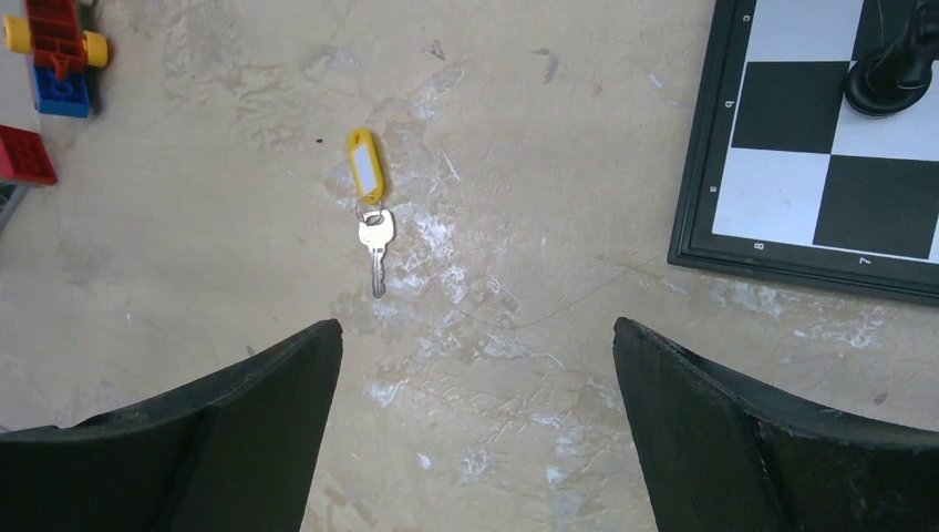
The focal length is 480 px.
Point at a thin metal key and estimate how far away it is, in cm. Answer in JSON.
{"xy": [377, 224], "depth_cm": 29.4}
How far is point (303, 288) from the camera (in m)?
0.318
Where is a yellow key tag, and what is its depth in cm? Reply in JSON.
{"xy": [363, 155], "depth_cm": 29.4}
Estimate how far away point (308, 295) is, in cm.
31.6
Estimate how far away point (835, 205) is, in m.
0.181
